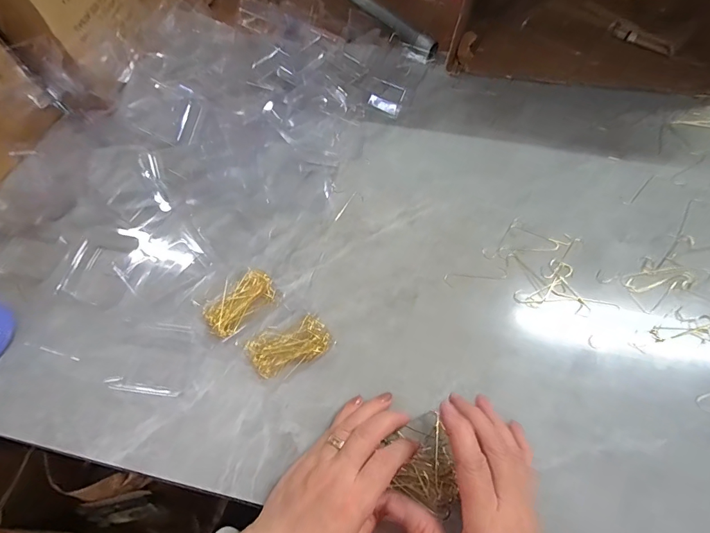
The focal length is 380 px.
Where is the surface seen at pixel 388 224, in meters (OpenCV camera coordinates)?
(0.037, -0.046, 0.424)

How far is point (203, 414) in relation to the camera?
337 mm

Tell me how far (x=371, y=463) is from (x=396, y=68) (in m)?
0.510

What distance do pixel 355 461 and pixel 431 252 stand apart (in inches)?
8.54

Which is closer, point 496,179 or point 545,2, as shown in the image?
point 496,179

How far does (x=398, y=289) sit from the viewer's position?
0.384 m

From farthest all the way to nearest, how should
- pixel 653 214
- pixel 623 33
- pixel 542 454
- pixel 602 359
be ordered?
pixel 623 33 > pixel 653 214 > pixel 602 359 > pixel 542 454

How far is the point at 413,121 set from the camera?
50.0 centimetres

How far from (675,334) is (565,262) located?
111 mm

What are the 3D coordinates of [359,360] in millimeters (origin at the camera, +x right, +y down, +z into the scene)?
(4, 86, 351)

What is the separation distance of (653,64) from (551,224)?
34.4cm

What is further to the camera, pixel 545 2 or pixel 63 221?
pixel 545 2

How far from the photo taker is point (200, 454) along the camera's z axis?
12.70 inches

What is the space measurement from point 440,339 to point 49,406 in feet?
1.191

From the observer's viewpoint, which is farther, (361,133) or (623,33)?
(623,33)

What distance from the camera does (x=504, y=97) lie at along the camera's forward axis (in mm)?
515

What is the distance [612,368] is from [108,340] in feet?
1.541

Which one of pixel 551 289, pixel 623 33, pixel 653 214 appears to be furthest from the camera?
pixel 623 33

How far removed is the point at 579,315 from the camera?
0.365 m

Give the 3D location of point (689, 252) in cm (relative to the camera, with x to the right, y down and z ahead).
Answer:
(34.3, -1.4, 39.3)

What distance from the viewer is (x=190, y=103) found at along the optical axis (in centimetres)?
47.2

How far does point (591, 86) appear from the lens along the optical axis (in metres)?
0.516

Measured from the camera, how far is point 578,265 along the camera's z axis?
390mm
